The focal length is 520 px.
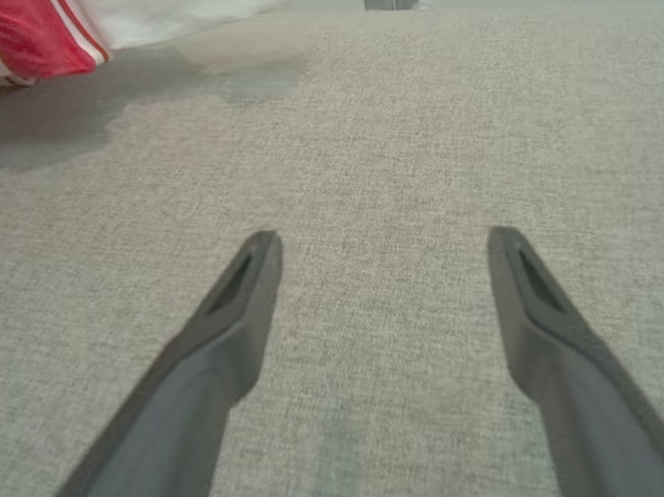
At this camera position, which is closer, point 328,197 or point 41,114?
point 328,197

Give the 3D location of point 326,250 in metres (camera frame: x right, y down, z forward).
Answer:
(-0.001, 0.001, 0.182)

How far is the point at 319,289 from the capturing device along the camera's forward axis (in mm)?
171

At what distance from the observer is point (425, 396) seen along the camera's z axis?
141mm

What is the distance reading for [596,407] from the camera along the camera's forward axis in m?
0.068

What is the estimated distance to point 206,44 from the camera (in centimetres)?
32.7

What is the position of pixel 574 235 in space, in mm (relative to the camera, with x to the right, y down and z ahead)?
(81, -4, 168)

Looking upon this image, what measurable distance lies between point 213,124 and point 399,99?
0.090 meters

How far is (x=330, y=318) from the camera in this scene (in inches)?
6.41

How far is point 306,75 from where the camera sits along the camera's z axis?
27.3cm

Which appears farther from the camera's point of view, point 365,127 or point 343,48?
point 343,48

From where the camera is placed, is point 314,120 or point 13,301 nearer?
point 13,301

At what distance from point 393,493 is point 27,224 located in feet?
0.598

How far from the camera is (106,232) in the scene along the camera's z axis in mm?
208

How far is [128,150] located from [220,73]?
0.078 m

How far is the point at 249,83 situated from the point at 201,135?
0.161 feet

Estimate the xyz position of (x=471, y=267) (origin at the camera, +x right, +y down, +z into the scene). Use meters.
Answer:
(0.045, 0.006, 0.166)

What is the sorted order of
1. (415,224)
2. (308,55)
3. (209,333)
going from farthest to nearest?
1. (308,55)
2. (415,224)
3. (209,333)

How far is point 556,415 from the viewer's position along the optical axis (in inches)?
2.92

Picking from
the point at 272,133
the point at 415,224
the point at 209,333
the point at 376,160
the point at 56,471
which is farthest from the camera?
the point at 272,133

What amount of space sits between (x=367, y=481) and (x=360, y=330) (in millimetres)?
42

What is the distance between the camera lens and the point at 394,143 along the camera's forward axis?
8.52 inches

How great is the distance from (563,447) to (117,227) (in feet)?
0.600
